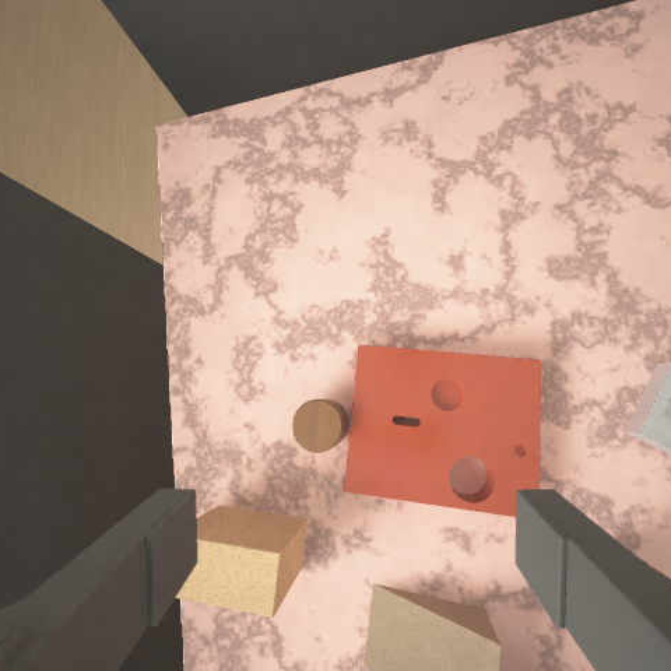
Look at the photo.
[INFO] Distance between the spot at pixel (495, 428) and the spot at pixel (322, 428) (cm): 14 centimetres
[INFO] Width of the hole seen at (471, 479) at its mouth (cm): 4 centimetres
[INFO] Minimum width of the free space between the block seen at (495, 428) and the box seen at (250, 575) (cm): 5 centimetres
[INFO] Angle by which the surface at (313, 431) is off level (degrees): 0 degrees
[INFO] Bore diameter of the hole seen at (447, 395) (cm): 3 centimetres
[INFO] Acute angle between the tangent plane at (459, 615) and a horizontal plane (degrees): 90 degrees
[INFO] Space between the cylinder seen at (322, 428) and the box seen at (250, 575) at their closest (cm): 7 centimetres
